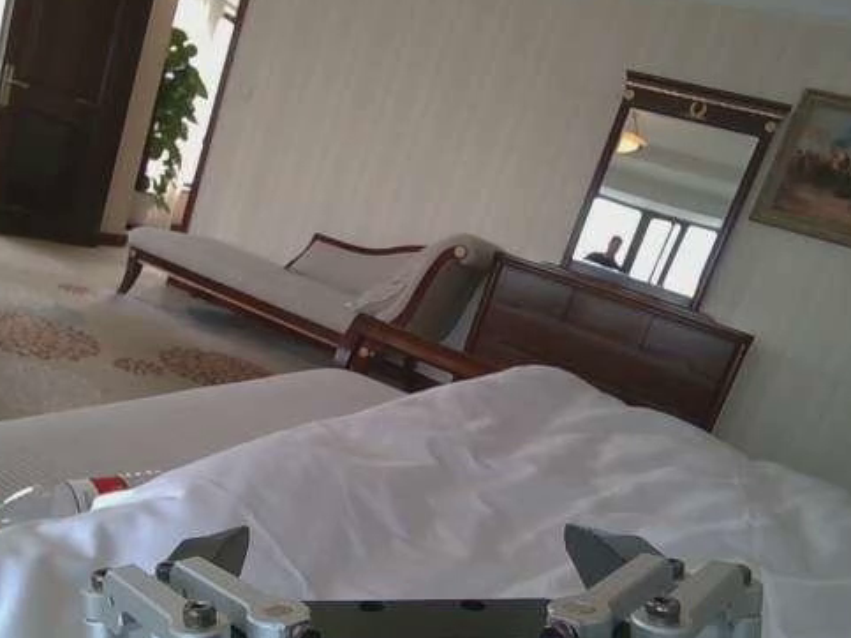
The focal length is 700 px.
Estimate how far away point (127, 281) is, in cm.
375.6
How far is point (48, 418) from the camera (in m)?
0.992
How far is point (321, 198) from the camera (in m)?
4.079
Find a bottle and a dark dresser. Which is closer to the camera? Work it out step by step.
Bottle: at (73, 496), depth ≈ 66.3 cm
Dark dresser: at (659, 355), depth ≈ 300.2 cm
Comparison: 66.3 < 300.2
Closer to the camera: bottle
